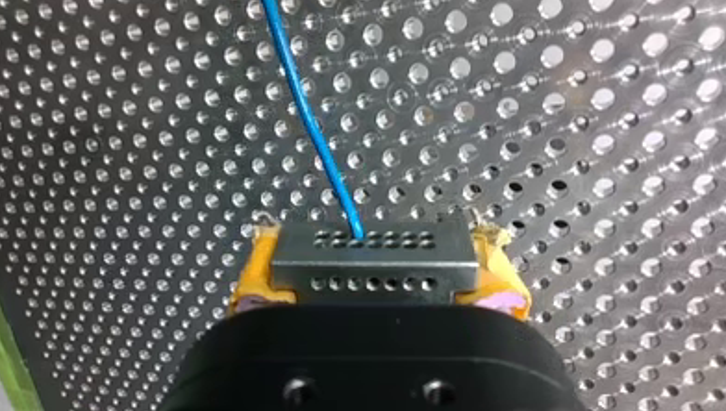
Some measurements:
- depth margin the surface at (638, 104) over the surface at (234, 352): 6.0 in
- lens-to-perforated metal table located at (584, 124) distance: 9.7 in
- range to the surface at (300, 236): 4.8 in
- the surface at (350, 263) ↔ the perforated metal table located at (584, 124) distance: 6.9 in
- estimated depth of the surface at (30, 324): 18.4 in
